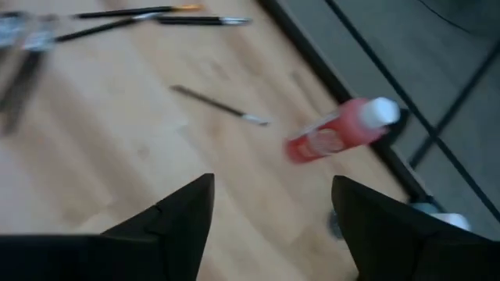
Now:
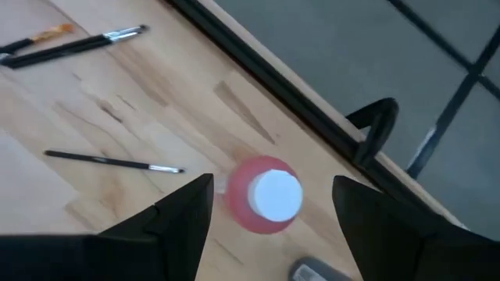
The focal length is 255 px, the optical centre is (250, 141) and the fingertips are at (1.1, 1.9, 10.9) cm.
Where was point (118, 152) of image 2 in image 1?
[222, 99]
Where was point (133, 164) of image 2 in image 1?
[231, 110]
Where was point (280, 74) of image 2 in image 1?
[333, 75]
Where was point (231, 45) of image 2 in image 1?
[306, 47]
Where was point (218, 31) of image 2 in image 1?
[298, 37]
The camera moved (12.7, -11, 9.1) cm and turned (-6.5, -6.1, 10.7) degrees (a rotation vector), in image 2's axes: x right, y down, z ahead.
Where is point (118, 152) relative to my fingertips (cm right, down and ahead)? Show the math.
In image 1: (222, 99)
Lens distortion: small
Without the rotation = (222, 99) rotated by (6.5, 6.1, -10.7) degrees = (239, 73)
Disparity in x = 239 − 118 = 121 px
Pixels from centre = 239 − 250 = -11 px
Depth = (focal length × move right − pixels from centre × move ahead) / disparity = (255 × 12.7 − (-11) × 9.1) / 121 = (3238.5 − (-100.1)) / 121 = 3338.6 / 121 = 27.6 cm
Right of the camera = (x − centre x) × depth / focal length = (118 − 250) × 27.6 / 255 = -14.3 cm
Down from the camera = (y − centre y) × depth / focal length = (152 − 141) × 27.6 / 255 = 1.2 cm
From the fingertips = (right, down, depth) − fingertips = (-14.3, 1.2, 27.6) − (1.1, 1.9, 10.9) = (-15.4, -0.7, 16.7) cm
Between the fingers? no
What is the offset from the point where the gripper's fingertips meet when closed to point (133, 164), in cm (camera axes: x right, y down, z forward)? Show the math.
In image 1: (231, 110)
Lens distortion: small
Without the rotation = (231, 110) rotated by (6.5, 6.1, -10.7) degrees = (250, 82)
Disparity in x = 250 − 133 = 117 px
Pixels from centre = 250 − 250 = 0 px
Depth = (focal length × move right − pixels from centre × move ahead) / disparity = (255 × 12.7 − 0 × 9.1) / 117 = (3238.5 − 0) / 117 = 3238.5 / 117 = 27.7 cm
Right of the camera = (x − centre x) × depth / focal length = (133 − 250) × 27.7 / 255 = -12.7 cm
Down from the camera = (y − centre y) × depth / focal length = (164 − 141) × 27.7 / 255 = 2.5 cm
From the fingertips = (right, down, depth) − fingertips = (-12.7, 2.5, 27.7) − (1.1, 1.9, 10.9) = (-13.8, 0.6, 16.8) cm
Between the fingers? no
